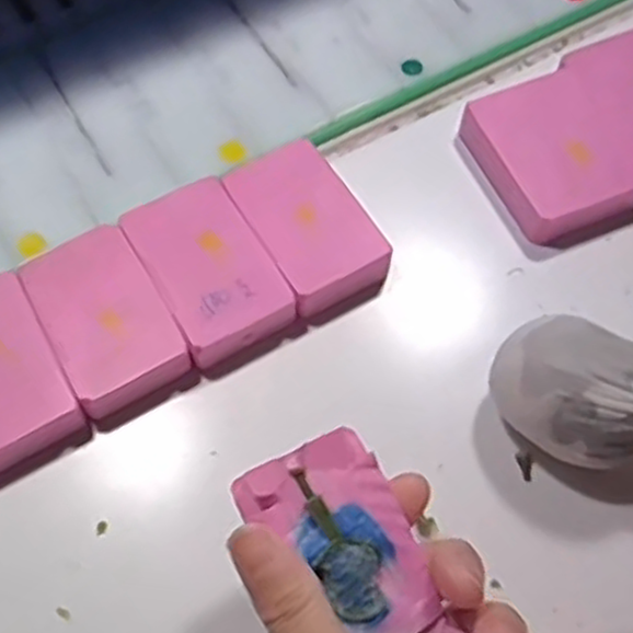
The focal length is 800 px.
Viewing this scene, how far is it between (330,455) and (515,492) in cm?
8.5

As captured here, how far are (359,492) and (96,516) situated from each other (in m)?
0.102

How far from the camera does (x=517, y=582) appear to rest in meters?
0.280

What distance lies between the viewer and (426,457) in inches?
11.77

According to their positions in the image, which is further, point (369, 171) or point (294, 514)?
point (369, 171)

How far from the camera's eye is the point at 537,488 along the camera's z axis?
0.294 m

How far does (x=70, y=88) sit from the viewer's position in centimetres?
35.9

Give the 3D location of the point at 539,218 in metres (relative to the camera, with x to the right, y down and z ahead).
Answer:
(0.090, -0.040, 0.329)

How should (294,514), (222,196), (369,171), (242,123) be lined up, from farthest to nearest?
(369,171)
(242,123)
(222,196)
(294,514)

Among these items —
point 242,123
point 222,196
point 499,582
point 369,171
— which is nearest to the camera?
point 499,582

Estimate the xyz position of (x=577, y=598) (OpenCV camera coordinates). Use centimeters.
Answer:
(8.6, 9.4, 27.7)

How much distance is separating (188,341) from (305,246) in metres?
0.060

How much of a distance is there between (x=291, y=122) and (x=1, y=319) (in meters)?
0.152

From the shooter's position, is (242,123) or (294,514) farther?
(242,123)

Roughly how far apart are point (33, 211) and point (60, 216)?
1.2cm

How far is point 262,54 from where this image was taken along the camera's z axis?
1.221 ft

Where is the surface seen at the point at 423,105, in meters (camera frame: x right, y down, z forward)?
(0.049, -0.099, 0.372)

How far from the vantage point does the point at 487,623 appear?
0.224 metres

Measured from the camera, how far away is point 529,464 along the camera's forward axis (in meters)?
0.296

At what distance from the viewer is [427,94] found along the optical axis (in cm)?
37.3

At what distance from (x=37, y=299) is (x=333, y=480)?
0.137m

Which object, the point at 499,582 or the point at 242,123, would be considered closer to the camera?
the point at 499,582

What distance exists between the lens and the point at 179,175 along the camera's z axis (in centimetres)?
34.0
